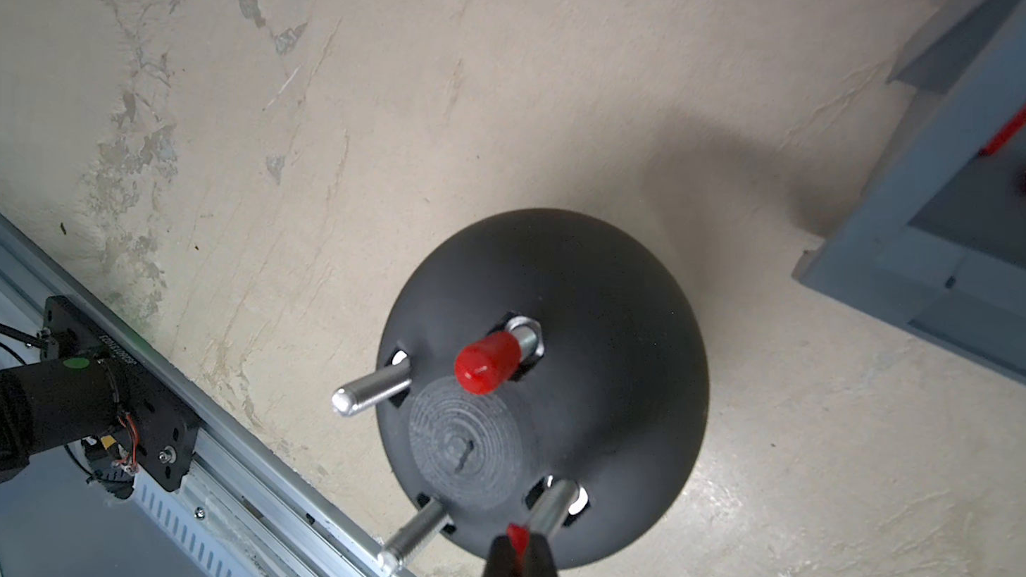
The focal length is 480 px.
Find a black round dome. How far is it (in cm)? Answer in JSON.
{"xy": [599, 416], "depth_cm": 12.5}
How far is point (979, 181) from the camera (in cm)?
16.7
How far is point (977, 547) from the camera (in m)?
0.183
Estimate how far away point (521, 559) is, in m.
0.086
